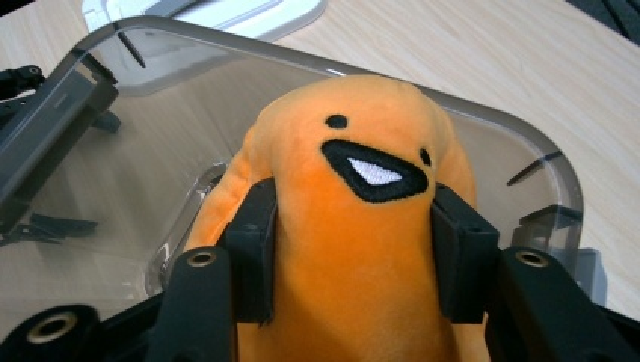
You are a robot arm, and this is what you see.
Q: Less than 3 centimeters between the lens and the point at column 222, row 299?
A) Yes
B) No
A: B)
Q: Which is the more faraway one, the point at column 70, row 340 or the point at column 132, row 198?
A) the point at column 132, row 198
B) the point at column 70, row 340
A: A)
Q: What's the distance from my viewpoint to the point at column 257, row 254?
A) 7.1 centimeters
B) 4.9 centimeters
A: A)
